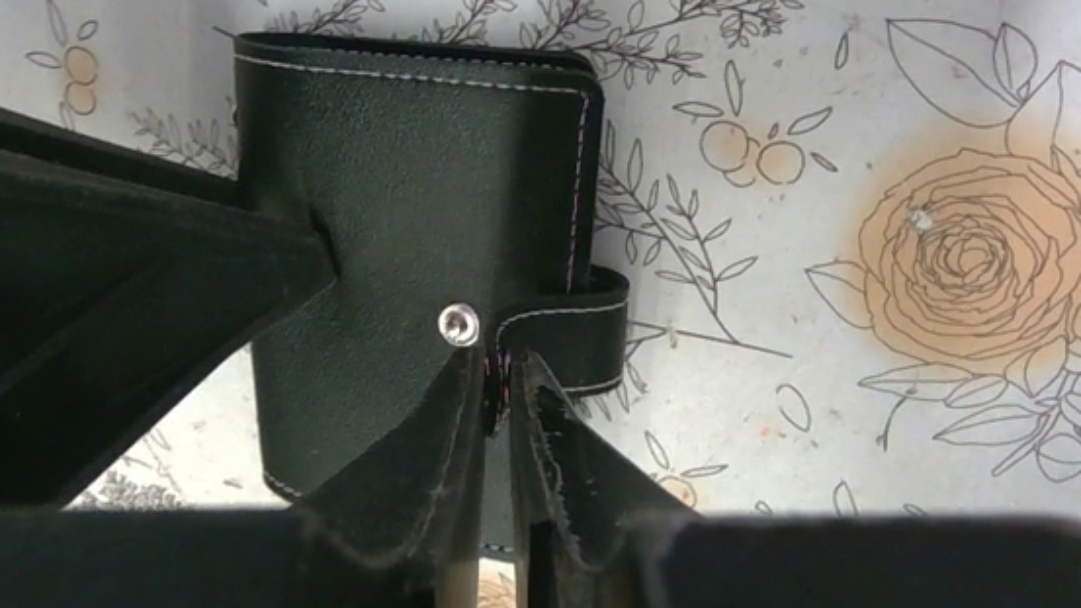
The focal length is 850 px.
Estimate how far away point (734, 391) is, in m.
0.172
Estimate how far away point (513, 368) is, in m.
0.157
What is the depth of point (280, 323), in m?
0.182
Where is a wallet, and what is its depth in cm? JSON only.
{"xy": [417, 143], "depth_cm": 15.9}
